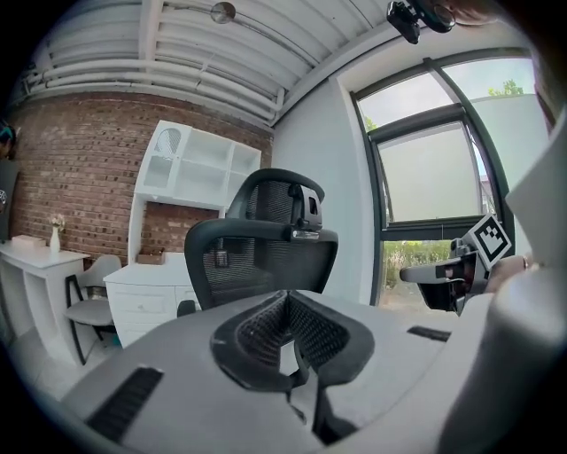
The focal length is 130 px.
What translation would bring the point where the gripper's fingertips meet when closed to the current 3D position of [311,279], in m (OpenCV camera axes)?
(0.091, 0.157, 0.368)

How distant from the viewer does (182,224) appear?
109.0 cm

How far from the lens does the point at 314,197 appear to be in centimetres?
34.6

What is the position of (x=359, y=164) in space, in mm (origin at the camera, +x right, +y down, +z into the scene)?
(513, -414, 815)

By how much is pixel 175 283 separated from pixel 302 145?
153.0cm

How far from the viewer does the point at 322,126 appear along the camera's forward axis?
107.3 centimetres

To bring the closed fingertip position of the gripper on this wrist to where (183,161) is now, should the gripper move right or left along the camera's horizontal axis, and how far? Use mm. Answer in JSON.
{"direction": "left", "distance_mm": 830}

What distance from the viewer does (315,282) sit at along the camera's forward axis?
1.637ft

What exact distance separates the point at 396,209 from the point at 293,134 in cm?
133.9

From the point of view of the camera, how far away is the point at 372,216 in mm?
894

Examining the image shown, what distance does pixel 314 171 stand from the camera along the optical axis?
1119 mm

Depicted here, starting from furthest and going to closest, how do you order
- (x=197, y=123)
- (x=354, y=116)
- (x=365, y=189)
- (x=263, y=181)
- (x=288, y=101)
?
1. (x=288, y=101)
2. (x=197, y=123)
3. (x=354, y=116)
4. (x=365, y=189)
5. (x=263, y=181)

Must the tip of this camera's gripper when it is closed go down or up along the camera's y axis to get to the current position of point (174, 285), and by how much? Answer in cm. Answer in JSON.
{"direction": "down", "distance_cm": 25.9}

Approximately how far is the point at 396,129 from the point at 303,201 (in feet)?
4.033

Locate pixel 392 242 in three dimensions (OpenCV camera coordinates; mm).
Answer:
(835, 144, 881)

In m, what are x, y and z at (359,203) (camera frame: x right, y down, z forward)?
(0.471, -0.131, 0.784)

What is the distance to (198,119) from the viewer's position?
1151 mm

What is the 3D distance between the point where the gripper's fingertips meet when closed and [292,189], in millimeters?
286

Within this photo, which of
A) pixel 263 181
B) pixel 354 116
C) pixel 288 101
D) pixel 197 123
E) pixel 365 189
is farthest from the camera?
pixel 288 101

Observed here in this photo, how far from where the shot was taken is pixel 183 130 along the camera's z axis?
32.87 inches

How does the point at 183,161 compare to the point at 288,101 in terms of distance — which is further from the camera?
the point at 288,101

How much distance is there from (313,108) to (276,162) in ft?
2.535

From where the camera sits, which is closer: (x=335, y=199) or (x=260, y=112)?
(x=335, y=199)

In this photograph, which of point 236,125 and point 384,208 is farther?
point 236,125

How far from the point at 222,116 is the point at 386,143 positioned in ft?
6.087

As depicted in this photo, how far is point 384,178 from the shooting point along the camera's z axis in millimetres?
952

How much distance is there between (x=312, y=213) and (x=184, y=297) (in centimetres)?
75.8
